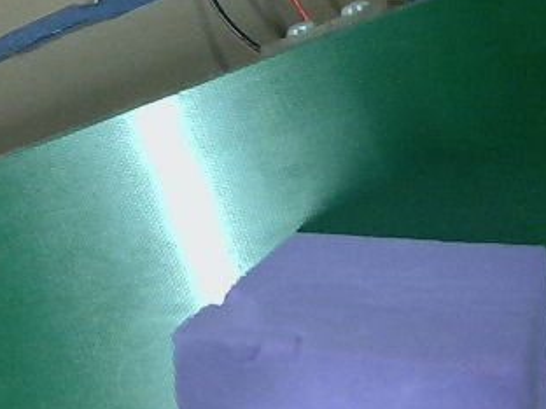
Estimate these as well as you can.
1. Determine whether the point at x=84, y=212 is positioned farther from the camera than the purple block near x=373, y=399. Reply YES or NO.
YES
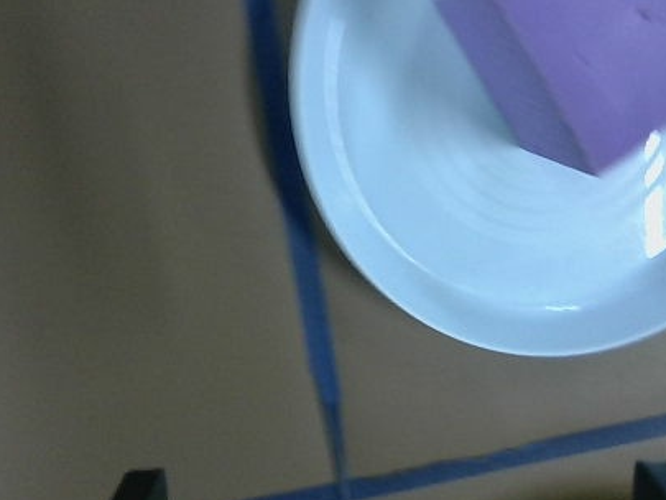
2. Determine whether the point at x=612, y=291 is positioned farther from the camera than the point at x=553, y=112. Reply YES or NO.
YES
